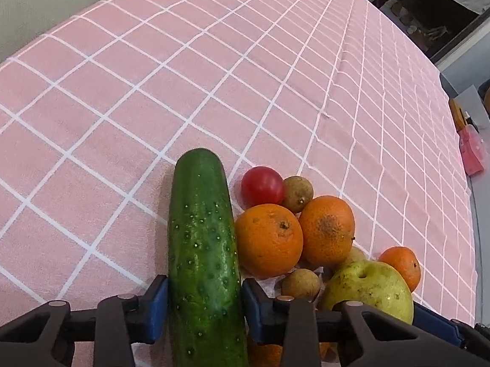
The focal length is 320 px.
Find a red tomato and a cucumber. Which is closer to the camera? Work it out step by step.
Red tomato: pixel (262, 185), depth: about 20.8 cm
Cucumber: pixel (206, 311), depth: about 13.7 cm
Compare the depths: 13.7 < 20.8
Closer to the camera: cucumber
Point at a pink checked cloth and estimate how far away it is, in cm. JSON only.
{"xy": [34, 195], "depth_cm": 16.8}
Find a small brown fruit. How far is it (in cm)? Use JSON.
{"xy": [302, 282], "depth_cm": 19.0}
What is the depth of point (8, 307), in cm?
13.9
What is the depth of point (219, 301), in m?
0.14
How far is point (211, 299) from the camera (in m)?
0.14
